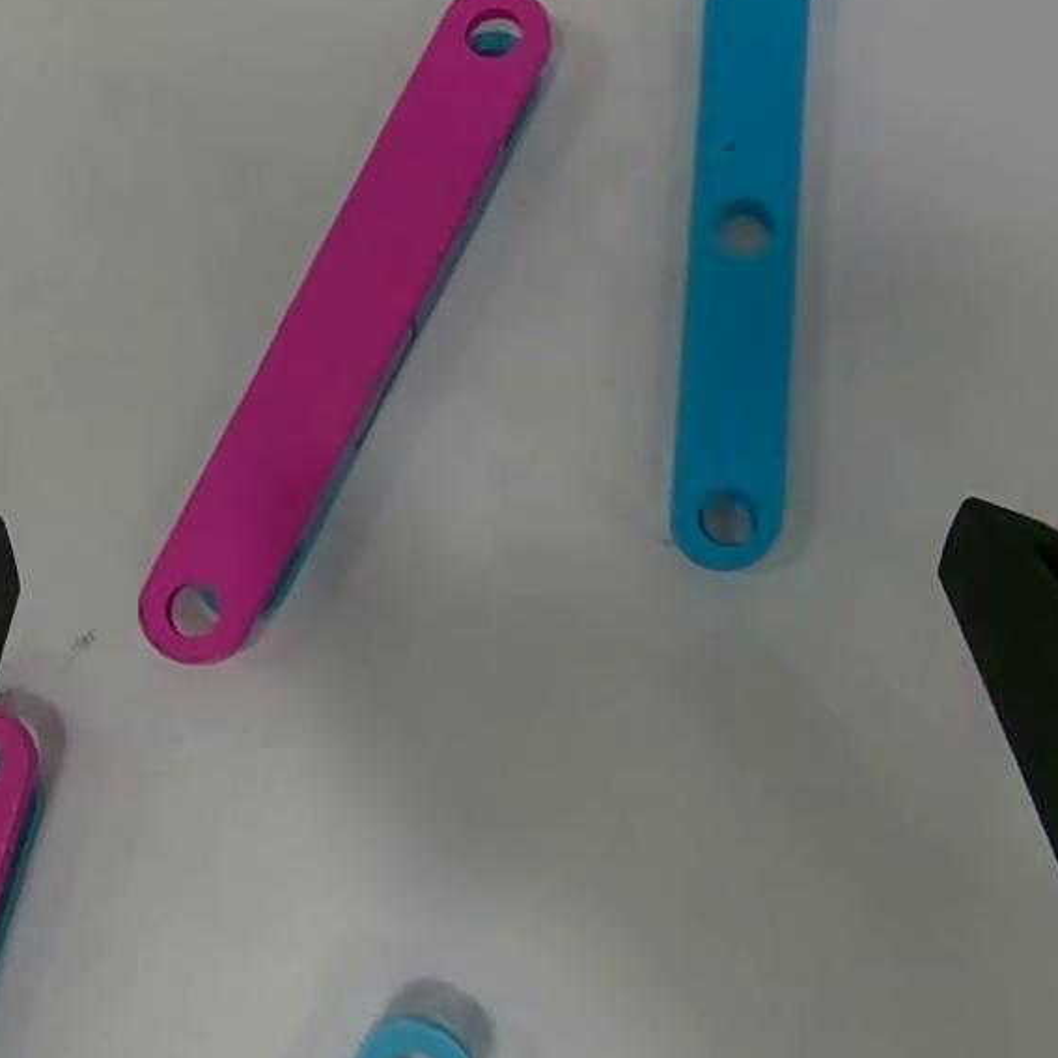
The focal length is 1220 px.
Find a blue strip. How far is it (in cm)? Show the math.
Position in the image: (754, 21)
Edge pixels: (688, 236), (796, 243)
Size in the image = √((796 - 688)² + (243 - 236)²) = 108 px
Physical size ≈ 1.8 cm
Depth = focal length × physical size / size in the image = 1220 × 1.8 / 108 = 20.3 cm
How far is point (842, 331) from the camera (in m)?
0.209
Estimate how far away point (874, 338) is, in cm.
20.9
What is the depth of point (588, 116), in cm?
21.9
